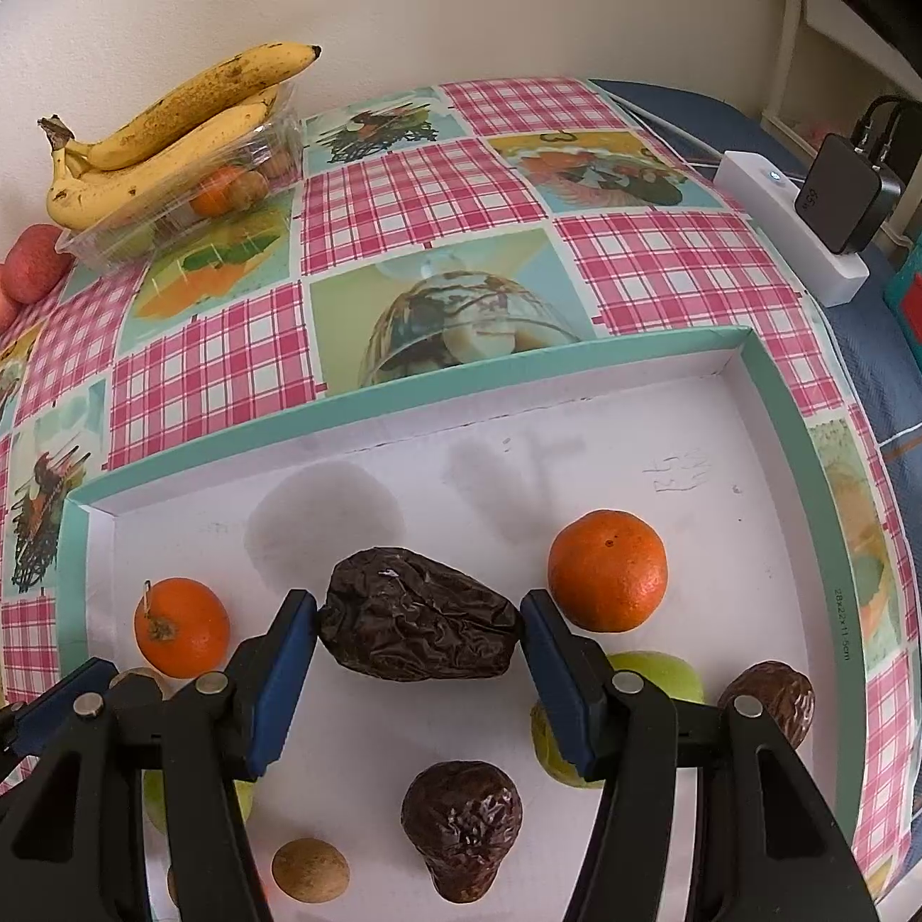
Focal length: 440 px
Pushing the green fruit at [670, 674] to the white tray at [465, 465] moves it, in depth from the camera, farther
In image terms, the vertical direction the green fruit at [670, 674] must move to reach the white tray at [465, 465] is up.
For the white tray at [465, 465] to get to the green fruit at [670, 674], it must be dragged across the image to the right.
